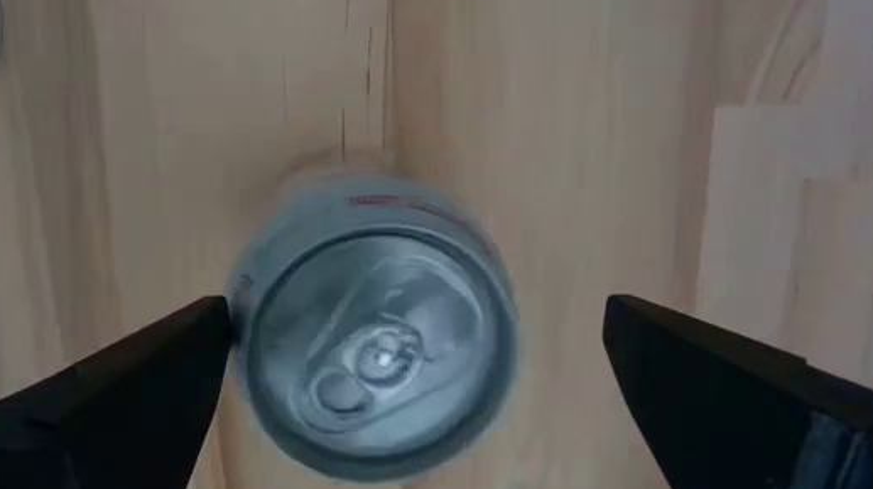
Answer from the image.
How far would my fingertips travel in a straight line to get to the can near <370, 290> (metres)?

0.012 metres

